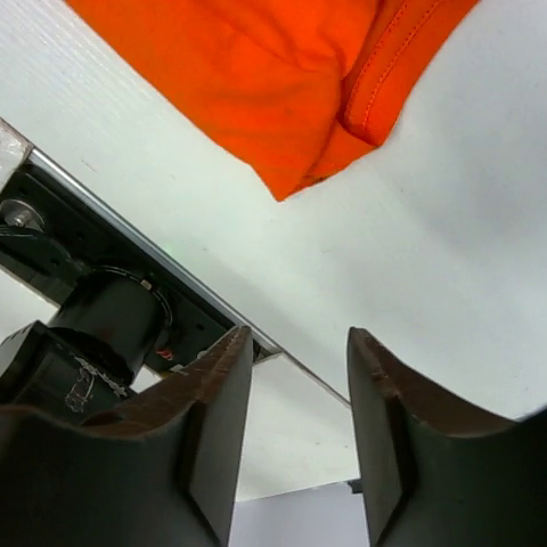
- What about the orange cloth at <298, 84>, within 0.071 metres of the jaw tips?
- no
